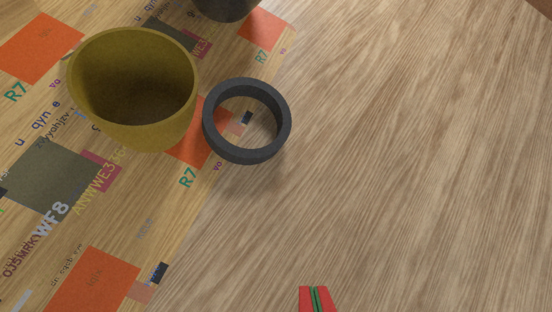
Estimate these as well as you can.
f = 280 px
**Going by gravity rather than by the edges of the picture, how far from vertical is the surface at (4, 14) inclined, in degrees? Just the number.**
0

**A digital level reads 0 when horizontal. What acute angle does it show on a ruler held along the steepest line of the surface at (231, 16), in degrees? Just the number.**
65

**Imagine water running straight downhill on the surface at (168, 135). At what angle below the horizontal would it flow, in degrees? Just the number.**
85

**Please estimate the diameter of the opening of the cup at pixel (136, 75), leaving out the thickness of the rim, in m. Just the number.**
0.09

